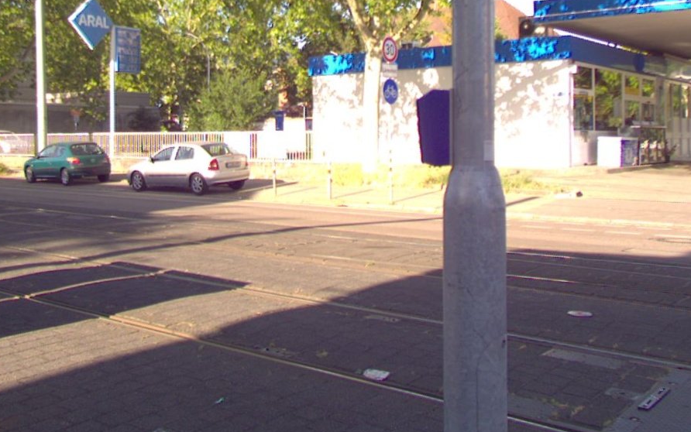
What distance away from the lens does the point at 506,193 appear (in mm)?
18800

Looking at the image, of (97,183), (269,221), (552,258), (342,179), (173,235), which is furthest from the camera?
(97,183)

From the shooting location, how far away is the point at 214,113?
3171 centimetres

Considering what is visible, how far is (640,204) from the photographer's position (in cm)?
1671

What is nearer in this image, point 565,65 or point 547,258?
point 547,258

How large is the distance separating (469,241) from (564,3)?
14.7 meters

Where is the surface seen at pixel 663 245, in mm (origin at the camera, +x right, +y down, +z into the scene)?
(4019, 336, 10448)

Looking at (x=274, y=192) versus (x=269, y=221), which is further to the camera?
(x=274, y=192)

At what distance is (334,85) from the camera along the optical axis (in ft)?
92.5

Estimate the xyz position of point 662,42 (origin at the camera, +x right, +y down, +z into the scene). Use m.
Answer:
(11.66, -6.27, 29.35)

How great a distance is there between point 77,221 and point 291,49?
47.5 meters

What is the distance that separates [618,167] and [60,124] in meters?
38.4

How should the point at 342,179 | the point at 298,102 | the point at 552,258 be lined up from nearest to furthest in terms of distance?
1. the point at 552,258
2. the point at 342,179
3. the point at 298,102

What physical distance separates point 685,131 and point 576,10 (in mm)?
13989

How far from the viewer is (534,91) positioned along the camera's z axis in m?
23.9

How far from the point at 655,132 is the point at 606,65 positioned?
2.99 meters

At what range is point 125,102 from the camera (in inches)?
2191

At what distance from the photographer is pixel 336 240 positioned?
33.5 feet

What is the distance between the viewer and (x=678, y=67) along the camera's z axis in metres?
32.7

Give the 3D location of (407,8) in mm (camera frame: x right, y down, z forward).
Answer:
(1610, -5302, 20178)

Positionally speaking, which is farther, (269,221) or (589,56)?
(589,56)

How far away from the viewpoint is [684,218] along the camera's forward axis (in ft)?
48.5

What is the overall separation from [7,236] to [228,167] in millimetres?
10877
